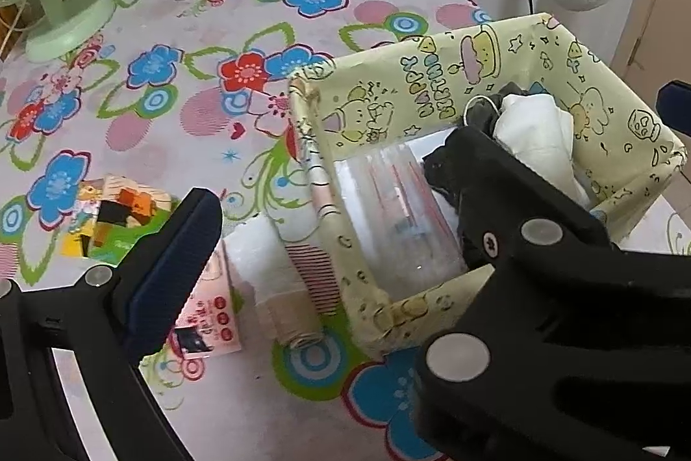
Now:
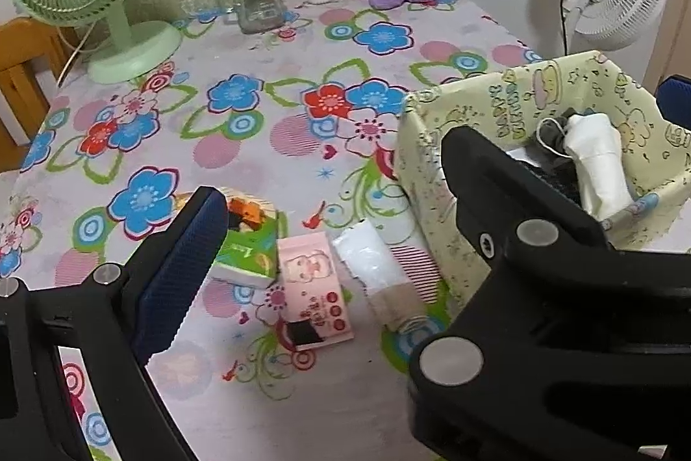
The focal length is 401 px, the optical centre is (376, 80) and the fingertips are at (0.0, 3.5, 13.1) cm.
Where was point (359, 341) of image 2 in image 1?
[248, 353]
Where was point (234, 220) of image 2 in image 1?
[122, 214]
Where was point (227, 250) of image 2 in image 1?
[112, 248]
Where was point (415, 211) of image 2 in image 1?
[316, 204]
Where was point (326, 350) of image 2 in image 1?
[214, 361]
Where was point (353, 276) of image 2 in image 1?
[243, 280]
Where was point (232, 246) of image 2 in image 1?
[117, 243]
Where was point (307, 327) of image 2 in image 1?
[194, 334]
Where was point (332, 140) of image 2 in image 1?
[242, 117]
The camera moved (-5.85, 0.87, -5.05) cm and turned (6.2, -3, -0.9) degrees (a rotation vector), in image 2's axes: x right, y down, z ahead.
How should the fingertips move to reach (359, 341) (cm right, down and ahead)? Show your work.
Same point in image 1: (248, 353)
Lens distortion: too large to triangulate
Depth by eye ≈ 22.7 cm
Right of the camera ≈ -1.1 cm
Down from the camera ≈ 17.5 cm
Offset = (right, down, depth) − fingertips = (-1.1, 17.5, 22.7) − (0.0, 3.5, 13.1) = (-1.1, 14.0, 9.6) cm
Between the fingers? no
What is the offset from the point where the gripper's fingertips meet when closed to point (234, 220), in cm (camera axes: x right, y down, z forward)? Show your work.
Same point in image 1: (122, 214)
Lens distortion: too large to triangulate
Depth by eye ≈ 27.1 cm
Right of the camera ≈ -10.5 cm
Down from the camera ≈ 10.4 cm
Offset = (right, down, depth) − fingertips = (-10.5, 10.4, 27.1) − (0.0, 3.5, 13.1) = (-10.5, 6.9, 14.0) cm
Between the fingers? no
